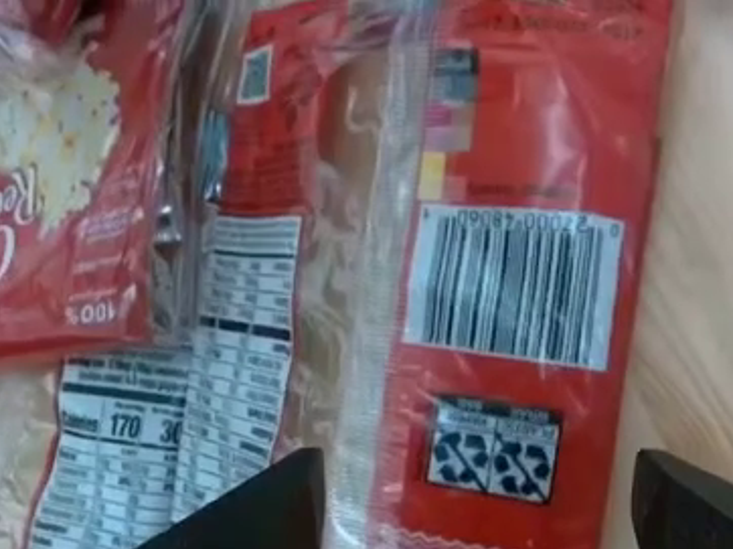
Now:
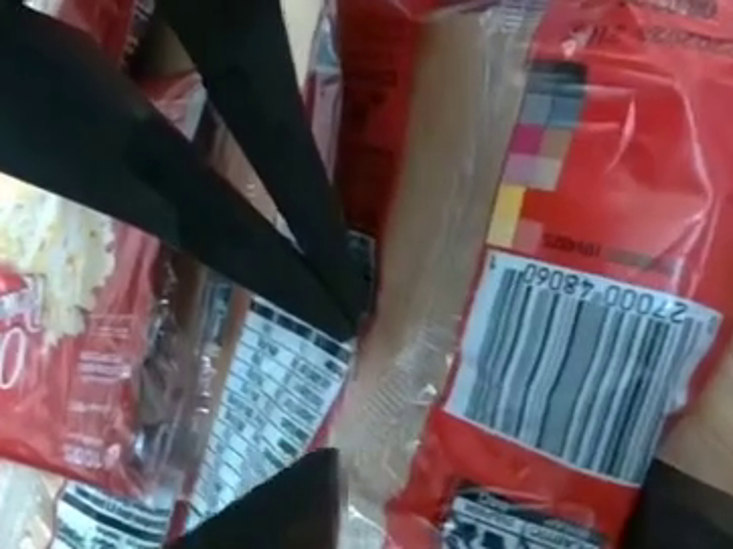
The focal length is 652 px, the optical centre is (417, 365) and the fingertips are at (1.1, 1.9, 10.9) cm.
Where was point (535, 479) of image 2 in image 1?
[498, 379]
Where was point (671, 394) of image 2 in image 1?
[592, 288]
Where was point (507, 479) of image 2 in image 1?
[474, 385]
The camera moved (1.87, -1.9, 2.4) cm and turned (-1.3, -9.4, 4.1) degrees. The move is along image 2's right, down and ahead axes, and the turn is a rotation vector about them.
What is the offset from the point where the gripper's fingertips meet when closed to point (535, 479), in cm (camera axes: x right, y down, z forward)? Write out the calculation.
Match in image 1: (498, 379)
Lens distortion: small
Without the rotation = (498, 379) rotated by (1.3, 9.4, -4.1) degrees = (610, 354)
Shift in y = 354 - 479 = -125 px
Pixels from centre = 354 - 365 = -11 px
Depth = (focal length * move down - pixels from centre * move ahead) / shift = (652 * (-1.9) - (-11) * 2.4) / (-125) = (-1238.8 - (-26.4)) / (-125) = -1212.4 / (-125) = 9.7 cm
Right of the camera = (x - centre x) * depth / focal length = (535 - 417) * 9.7 / 652 = 1.8 cm
Down from the camera = (y - centre y) * depth / focal length = (479 - 365) * 9.7 / 652 = 1.7 cm
From the fingertips = (right, down, depth) - fingertips = (1.8, 1.7, 9.7) - (1.1, 1.9, 10.9) = (0.7, -0.2, -1.2) cm
Between the fingers? yes
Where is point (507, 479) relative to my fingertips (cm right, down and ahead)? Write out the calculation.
Match in image 1: (474, 385)
Lens distortion: small
Without the rotation = (474, 385) rotated by (1.3, 9.4, -4.1) degrees = (585, 362)
Shift in y = 362 - 479 = -117 px
Pixels from centre = 362 - 365 = -3 px
Depth = (focal length * move down - pixels from centre * move ahead) / shift = (652 * (-1.9) - (-3) * 2.4) / (-117) = (-1238.8 - (-7.2)) / (-117) = -1231.6 / (-117) = 10.5 cm
Right of the camera = (x - centre x) * depth / focal length = (507 - 417) * 10.5 / 652 = 1.4 cm
Down from the camera = (y - centre y) * depth / focal length = (479 - 365) * 10.5 / 652 = 1.8 cm
From the fingertips = (right, down, depth) - fingertips = (1.4, 1.8, 10.5) - (1.1, 1.9, 10.9) = (0.3, -0.1, -0.4) cm
Between the fingers? yes
